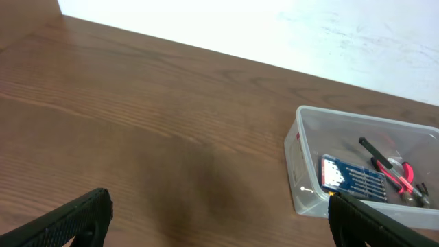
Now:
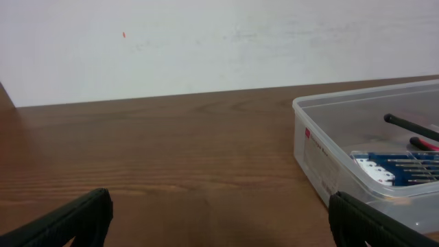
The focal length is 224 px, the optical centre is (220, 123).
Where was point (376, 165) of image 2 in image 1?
[337, 169]
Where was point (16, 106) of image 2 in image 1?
[62, 12]
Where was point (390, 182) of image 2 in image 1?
[339, 183]
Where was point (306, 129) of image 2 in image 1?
[298, 133]
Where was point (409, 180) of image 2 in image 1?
[351, 186]
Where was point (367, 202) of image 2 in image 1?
[310, 197]
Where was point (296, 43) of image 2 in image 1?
[328, 40]
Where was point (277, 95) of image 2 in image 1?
[293, 79]
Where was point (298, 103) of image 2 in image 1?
[301, 110]
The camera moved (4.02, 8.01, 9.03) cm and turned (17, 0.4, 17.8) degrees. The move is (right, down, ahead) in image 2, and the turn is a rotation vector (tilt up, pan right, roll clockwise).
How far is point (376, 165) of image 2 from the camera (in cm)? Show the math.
In image 1: (337, 169)
Lens distortion: small
With the camera's turn undone = (337, 169) rotated by (-17, -0.4, -17.8) degrees = (365, 200)
Disparity in y = 200 - 165 = 35 px
Pixels from centre = 200 - 123 = 77 px
Depth = (focal length · move down - pixels from centre · move ahead) / disparity = (224 · 8.01 - 77 · 9.03) / 35 = (1794.24 - 695.31) / 35 = 1098.93 / 35 = 31.4 cm
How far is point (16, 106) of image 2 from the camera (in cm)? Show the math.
In image 1: (62, 12)
Lens distortion: small
With the camera's turn undone = (62, 12) rotated by (-17, -0.4, -17.8) degrees = (55, 134)
Disparity in x = 55 - 16 = 39 px
Pixels from centre = 55 - 220 = -165 px
Depth = (focal length · move right - pixels from centre · move ahead) / disparity = (224 · 4.02 - (-165) · 9.03) / 39 = (900.48 - (-1489.95)) / 39 = 2390.43 / 39 = 61.3 cm
